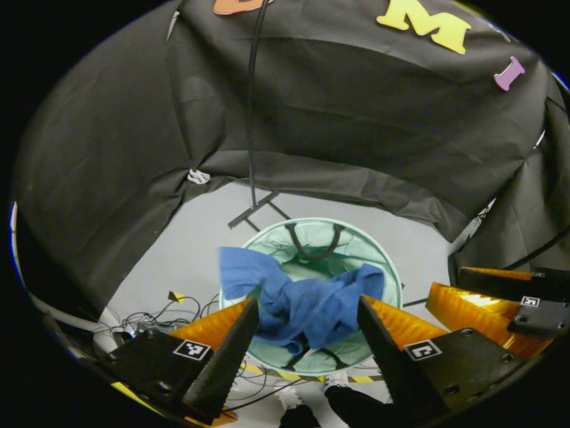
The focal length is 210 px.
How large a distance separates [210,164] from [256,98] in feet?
1.461

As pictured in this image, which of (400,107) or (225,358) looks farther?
(400,107)

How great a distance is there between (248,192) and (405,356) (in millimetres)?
1000

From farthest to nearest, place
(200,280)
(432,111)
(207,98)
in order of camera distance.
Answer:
(200,280) → (207,98) → (432,111)

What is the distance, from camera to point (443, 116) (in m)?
0.486

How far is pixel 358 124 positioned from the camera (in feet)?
2.130

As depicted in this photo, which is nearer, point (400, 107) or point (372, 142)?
point (400, 107)

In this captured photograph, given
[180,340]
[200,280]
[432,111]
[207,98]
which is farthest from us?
[200,280]

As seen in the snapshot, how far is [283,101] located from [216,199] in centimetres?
62.2

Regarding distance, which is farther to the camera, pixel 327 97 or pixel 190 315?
pixel 190 315

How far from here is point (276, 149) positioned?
2.780 ft

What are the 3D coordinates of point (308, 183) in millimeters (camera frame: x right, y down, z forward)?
(110, -163, 928)

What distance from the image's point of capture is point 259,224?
916 millimetres

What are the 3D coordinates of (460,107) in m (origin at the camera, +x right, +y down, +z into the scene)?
(0.618, -0.457, 0.413)

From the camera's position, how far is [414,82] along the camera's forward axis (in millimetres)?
421

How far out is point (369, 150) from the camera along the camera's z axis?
2.432ft

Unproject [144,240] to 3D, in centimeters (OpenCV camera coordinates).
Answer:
(-75.4, 15.1, 87.1)

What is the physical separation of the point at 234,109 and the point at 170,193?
572 mm

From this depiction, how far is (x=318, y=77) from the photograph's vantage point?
0.519 metres

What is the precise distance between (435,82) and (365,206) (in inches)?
29.93

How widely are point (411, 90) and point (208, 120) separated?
2.666 ft

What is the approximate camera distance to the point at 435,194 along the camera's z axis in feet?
2.650

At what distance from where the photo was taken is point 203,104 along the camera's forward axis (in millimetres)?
684
